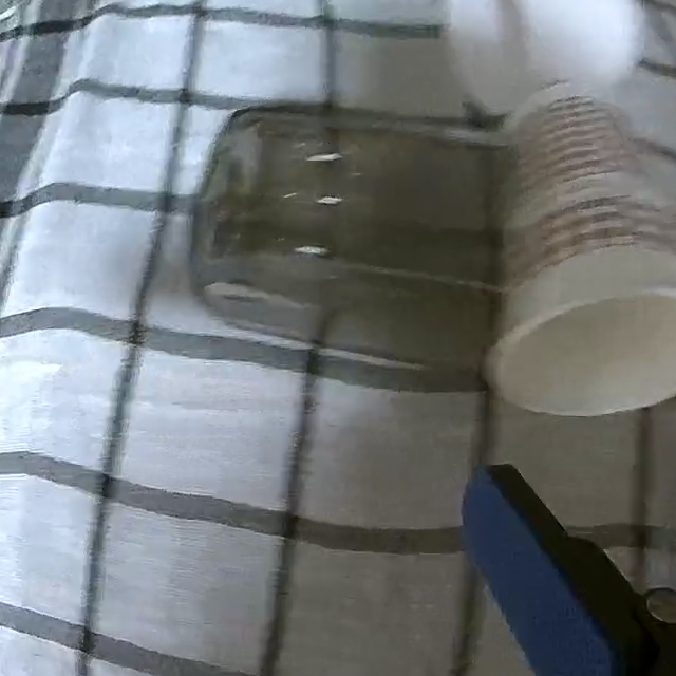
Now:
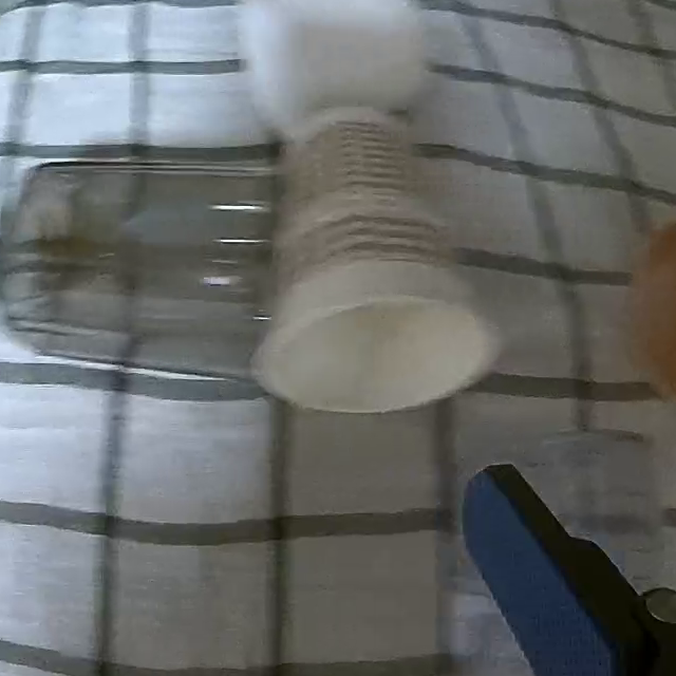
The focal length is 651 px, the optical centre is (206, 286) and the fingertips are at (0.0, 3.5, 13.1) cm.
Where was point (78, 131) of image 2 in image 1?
[260, 84]
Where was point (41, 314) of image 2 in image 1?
[232, 278]
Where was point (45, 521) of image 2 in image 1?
[213, 516]
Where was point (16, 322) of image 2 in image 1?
[202, 285]
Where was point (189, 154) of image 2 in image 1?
[392, 118]
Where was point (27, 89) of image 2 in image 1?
[201, 35]
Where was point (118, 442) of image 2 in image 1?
[306, 431]
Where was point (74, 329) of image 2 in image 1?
[269, 298]
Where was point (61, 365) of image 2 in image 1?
[244, 340]
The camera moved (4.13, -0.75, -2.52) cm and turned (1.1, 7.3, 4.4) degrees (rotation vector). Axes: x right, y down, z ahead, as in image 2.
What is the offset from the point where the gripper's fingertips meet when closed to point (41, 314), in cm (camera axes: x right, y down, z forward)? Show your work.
In image 1: (232, 278)
Lens distortion: small
With the camera's turn undone = (232, 278) rotated by (-1.1, -7.3, -4.4) degrees = (149, 292)
Shift in x = 149 - 41 = 108 px
Pixels from centre = 149 - 206 = -57 px
Depth = (focal length × move right - pixels from centre × move ahead) / shift = (651 × 4.13 - (-57) × (-2.52)) / 108 = (2688.63 - 143.64) / 108 = 2544.99 / 108 = 23.6 cm
Right of the camera = (x - centre x) × depth / focal length = (41 - 206) × 23.6 / 651 = -6.0 cm
Down from the camera = (y - centre y) × depth / focal length = (314 - 286) × 23.6 / 651 = 1.0 cm
Offset = (right, down, depth) - fingertips = (-6.0, 1.0, 23.6) - (0.0, 3.5, 13.1) = (-6.0, -2.5, 10.5) cm
If I closed now, would that point be between the fingertips? no
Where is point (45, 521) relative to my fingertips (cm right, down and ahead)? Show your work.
In image 1: (213, 516)
Lens distortion: too large to triangulate
Estimated depth ≈ 21.9 cm
Right of the camera ≈ -5.8 cm
Down from the camera ≈ 8.5 cm
Offset = (right, down, depth) - fingertips = (-5.8, 8.5, 21.9) - (0.0, 3.5, 13.1) = (-5.8, 5.0, 8.8) cm
If I closed now, would that point be between the fingertips? no
